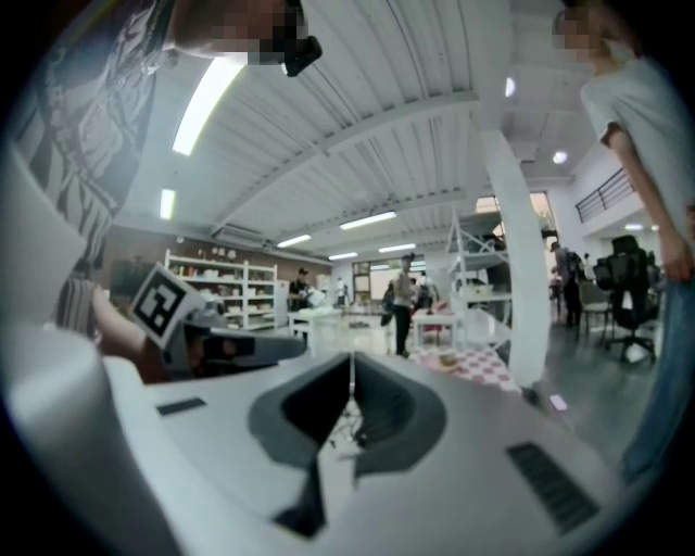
Which one is more in the foreground, point <380, 351> or the table near <469, 364>? -> The table near <469, 364>
What's the as-the-crow-flies distance from point <346, 244> to the table near <469, 364>? -> 5.13m
If I'm looking through this camera, how far away is point <240, 276>? -> 3.92m
